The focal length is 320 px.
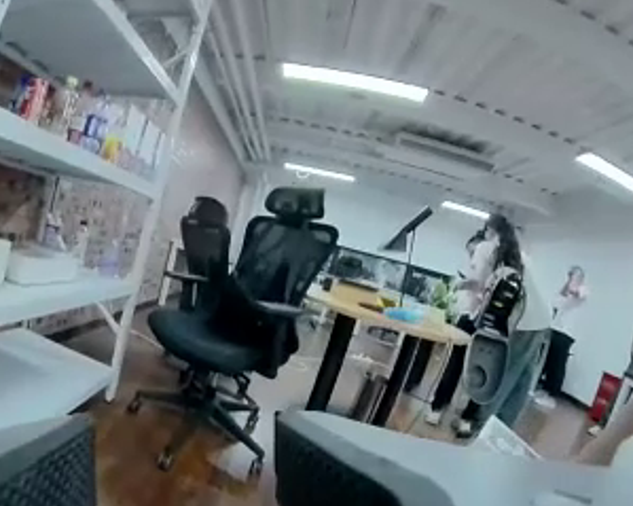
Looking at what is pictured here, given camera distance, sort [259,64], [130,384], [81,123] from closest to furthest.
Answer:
[81,123] → [130,384] → [259,64]

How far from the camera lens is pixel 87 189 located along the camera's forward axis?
60.27 inches

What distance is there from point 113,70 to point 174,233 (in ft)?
8.241

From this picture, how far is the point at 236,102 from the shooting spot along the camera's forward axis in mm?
3658

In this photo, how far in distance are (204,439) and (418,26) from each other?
332.5cm

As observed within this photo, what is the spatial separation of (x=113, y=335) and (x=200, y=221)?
1.122 meters

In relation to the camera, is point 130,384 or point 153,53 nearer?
point 130,384

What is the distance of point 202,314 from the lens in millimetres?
1466

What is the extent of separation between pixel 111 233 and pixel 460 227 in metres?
5.304

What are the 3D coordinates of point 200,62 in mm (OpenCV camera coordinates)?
(-998, -1887, 2725)

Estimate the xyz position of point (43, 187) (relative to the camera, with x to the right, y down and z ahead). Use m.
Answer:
(-1.269, -0.343, 1.136)

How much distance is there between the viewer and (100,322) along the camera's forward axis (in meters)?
1.977

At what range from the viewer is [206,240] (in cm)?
174.7

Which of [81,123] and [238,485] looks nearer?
[81,123]

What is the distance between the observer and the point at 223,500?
36.44 inches

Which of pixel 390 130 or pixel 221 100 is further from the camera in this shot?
pixel 390 130

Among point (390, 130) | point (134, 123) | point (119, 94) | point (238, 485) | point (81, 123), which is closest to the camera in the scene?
point (81, 123)

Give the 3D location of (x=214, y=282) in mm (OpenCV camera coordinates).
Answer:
(-535, 161, 1662)

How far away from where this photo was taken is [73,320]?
1.599 m

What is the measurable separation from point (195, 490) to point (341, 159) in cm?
486.6

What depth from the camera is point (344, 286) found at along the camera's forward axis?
1.720 meters

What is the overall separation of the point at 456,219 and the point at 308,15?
4067 mm

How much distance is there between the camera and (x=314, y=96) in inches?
160.02
